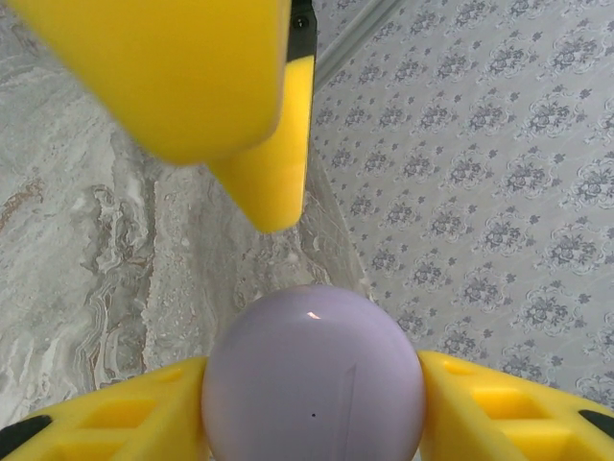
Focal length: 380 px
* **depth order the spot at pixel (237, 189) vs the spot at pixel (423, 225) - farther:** the spot at pixel (423, 225)
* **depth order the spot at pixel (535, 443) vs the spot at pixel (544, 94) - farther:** the spot at pixel (544, 94)
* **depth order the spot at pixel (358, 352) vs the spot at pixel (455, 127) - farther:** the spot at pixel (455, 127)
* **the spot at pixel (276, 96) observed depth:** 2.4 inches
